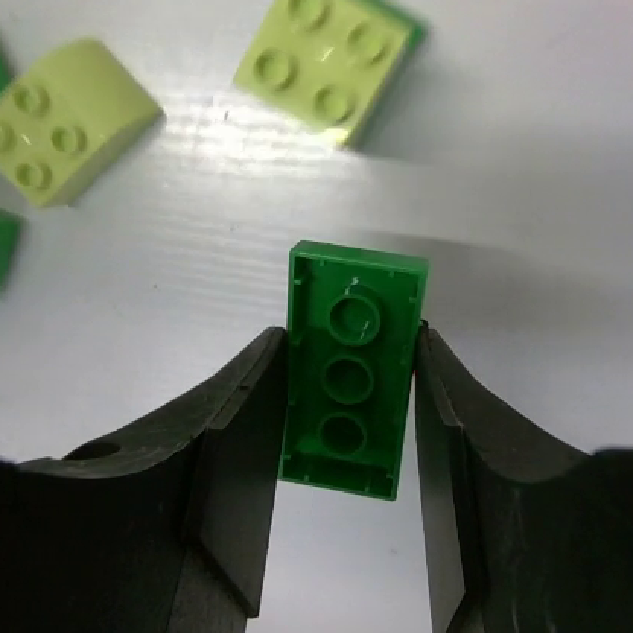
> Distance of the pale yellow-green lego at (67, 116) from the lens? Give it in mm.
181
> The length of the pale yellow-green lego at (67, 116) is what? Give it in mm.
50
